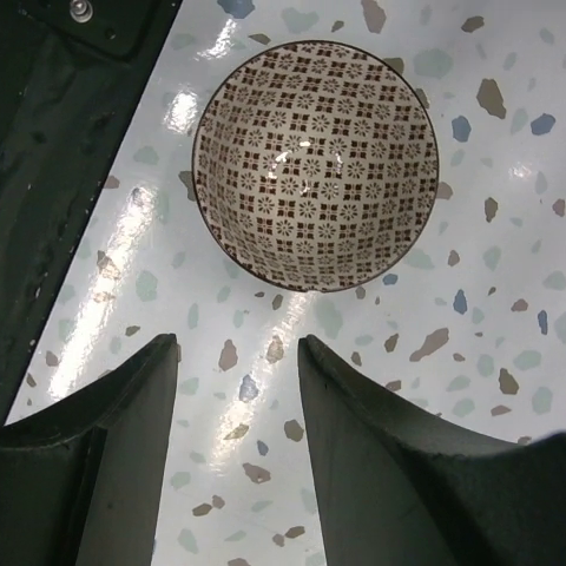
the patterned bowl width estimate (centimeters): 11.6
